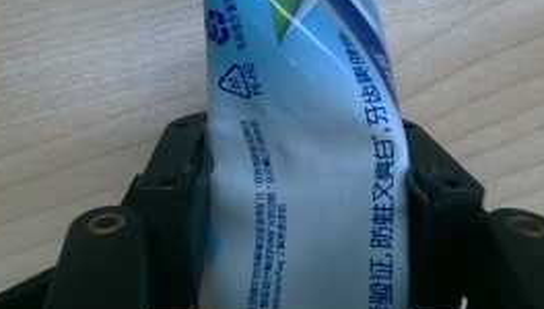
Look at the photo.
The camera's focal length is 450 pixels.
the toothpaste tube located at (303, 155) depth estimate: 7.5 centimetres
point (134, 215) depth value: 7.0 centimetres
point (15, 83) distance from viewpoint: 11.3 centimetres
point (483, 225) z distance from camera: 7.2 centimetres
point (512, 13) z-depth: 12.0 centimetres
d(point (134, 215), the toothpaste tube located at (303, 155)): 2.9 centimetres
